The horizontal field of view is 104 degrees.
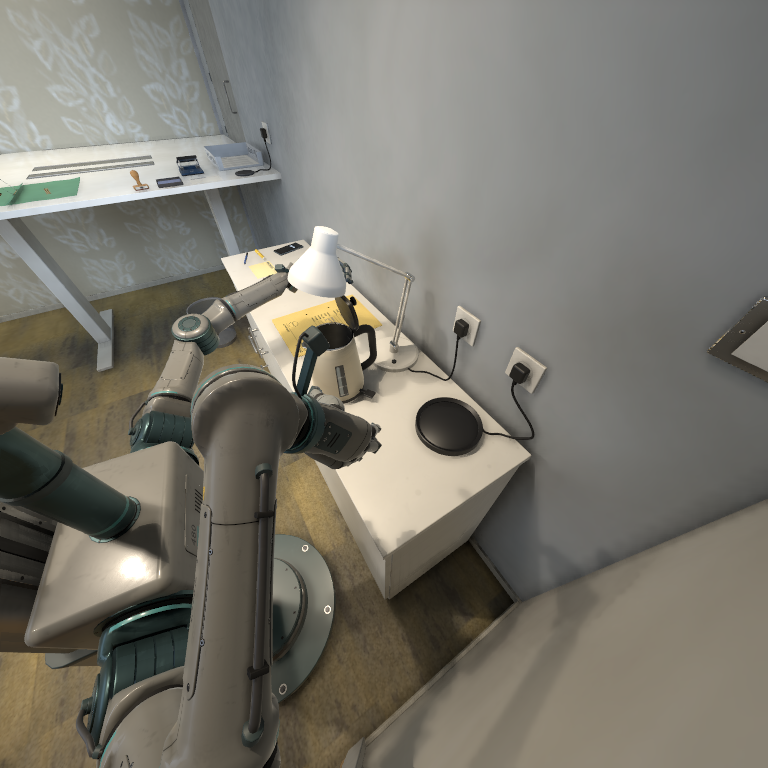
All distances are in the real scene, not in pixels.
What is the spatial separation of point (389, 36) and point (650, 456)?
1.019 meters

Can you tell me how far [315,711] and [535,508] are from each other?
99.7 cm

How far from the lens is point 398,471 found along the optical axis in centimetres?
74.2

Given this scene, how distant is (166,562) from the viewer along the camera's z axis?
42.6 cm

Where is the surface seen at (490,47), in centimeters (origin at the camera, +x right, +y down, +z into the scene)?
(17.7, -55.9, 49.8)

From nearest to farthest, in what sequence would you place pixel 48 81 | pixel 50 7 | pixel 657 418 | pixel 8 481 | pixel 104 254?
pixel 8 481, pixel 657 418, pixel 50 7, pixel 48 81, pixel 104 254

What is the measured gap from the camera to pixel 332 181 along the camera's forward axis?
3.804 ft

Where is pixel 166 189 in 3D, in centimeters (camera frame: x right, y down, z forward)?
(-104.3, -93.3, 143.8)

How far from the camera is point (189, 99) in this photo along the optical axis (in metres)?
2.254

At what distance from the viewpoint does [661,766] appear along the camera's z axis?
196 mm

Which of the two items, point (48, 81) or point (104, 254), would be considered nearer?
point (48, 81)

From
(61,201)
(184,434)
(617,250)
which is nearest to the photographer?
(617,250)

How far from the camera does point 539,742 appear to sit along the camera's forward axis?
12.31 inches

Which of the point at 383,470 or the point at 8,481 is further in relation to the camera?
the point at 383,470

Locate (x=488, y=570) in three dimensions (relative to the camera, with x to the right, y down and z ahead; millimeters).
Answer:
(443, 791, 1272)

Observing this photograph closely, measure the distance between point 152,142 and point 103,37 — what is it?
522 millimetres

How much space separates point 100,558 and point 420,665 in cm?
113.1

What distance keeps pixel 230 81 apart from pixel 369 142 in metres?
1.655

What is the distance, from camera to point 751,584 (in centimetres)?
28.7

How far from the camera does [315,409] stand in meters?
0.312

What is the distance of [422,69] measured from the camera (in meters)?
0.625

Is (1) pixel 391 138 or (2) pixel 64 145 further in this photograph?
(2) pixel 64 145

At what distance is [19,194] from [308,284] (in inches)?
71.06
